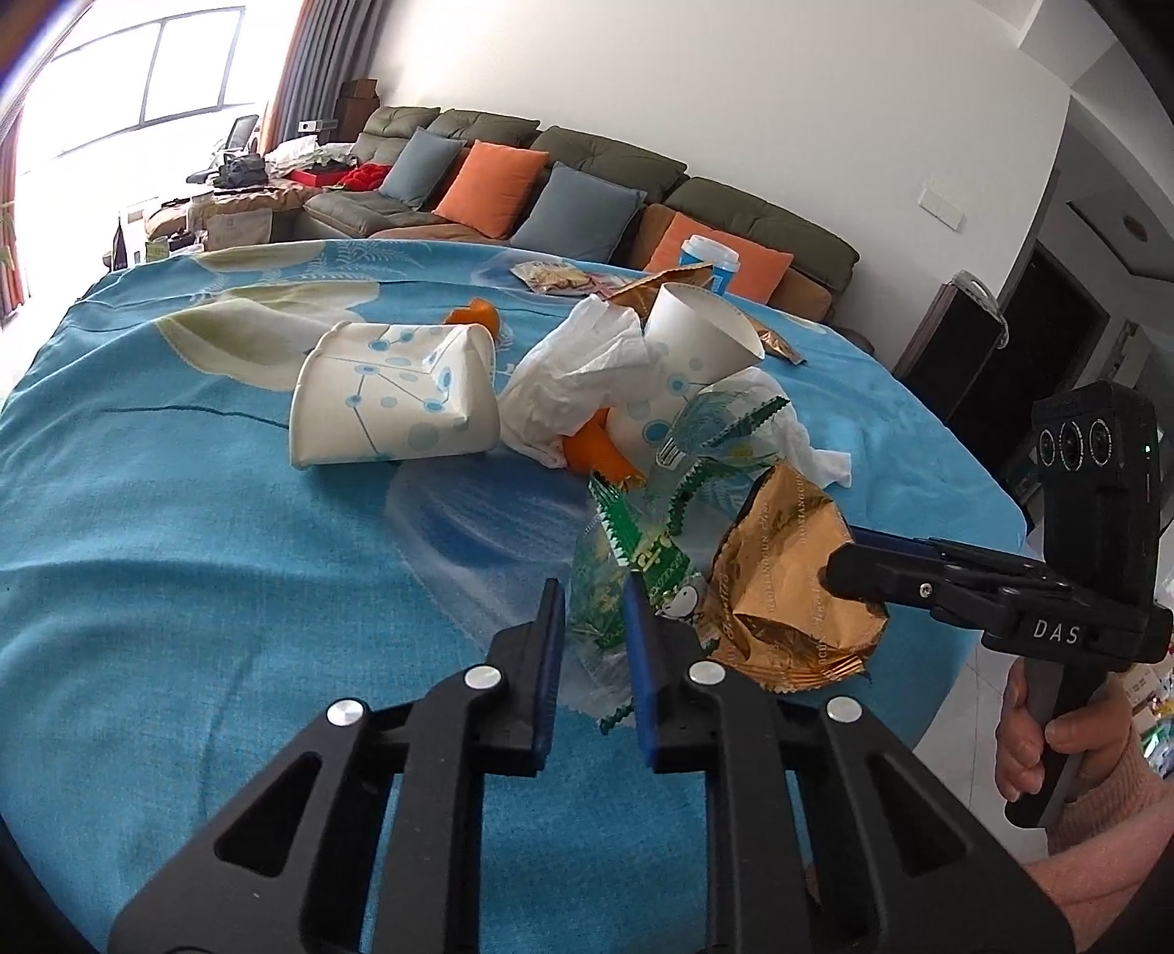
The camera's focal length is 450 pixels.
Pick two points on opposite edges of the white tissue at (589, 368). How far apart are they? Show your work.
Physical size ≈ 7.0 cm
Endpoints: (511, 447), (638, 320)
Size in pixels = √((638 − 511)² + (447 − 320)²) = 180 px
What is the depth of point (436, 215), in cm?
163.8
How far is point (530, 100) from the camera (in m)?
1.675
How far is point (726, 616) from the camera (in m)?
0.143
